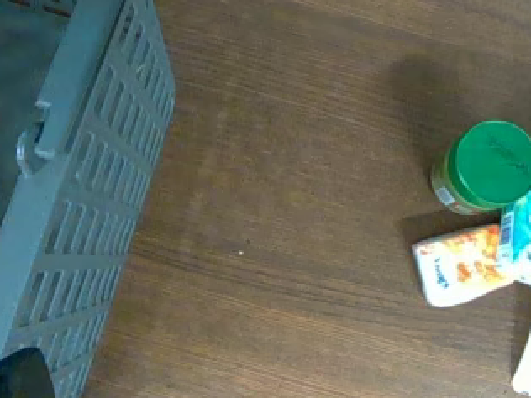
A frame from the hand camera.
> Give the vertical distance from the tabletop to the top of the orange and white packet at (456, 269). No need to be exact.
3 cm
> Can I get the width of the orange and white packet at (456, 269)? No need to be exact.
6 cm
